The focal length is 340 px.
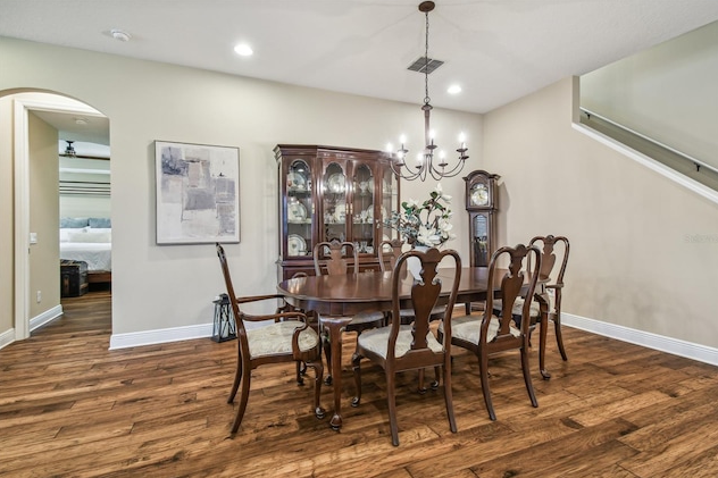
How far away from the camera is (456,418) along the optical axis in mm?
2051

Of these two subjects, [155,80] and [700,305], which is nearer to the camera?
[700,305]

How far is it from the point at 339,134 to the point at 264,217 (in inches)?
55.6

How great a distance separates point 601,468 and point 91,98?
4760 millimetres

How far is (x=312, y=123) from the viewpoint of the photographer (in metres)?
4.18

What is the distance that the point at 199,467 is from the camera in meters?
1.65

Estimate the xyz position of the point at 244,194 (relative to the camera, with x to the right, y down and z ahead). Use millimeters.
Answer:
(-1299, -505, 3885)

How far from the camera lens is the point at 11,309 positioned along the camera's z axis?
3.63 meters

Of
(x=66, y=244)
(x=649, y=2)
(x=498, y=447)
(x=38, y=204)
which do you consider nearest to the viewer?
(x=498, y=447)

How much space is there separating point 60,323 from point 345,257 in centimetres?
375

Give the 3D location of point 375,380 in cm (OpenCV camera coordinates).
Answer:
(12, 107, 257)

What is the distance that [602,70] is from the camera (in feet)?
14.2

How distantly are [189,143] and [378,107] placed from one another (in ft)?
7.79

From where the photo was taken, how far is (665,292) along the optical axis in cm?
319

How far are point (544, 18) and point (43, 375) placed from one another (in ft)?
16.6

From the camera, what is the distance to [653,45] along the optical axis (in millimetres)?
3321

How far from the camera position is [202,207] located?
3.68 meters

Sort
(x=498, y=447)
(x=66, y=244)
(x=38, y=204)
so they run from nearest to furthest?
1. (x=498, y=447)
2. (x=38, y=204)
3. (x=66, y=244)

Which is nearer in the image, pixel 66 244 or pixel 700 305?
pixel 700 305

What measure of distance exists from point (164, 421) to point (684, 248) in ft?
14.2

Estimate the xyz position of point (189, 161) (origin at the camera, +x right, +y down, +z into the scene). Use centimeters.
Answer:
(-180, -82, 362)

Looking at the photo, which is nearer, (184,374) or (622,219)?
(184,374)

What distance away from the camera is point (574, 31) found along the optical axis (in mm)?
3023
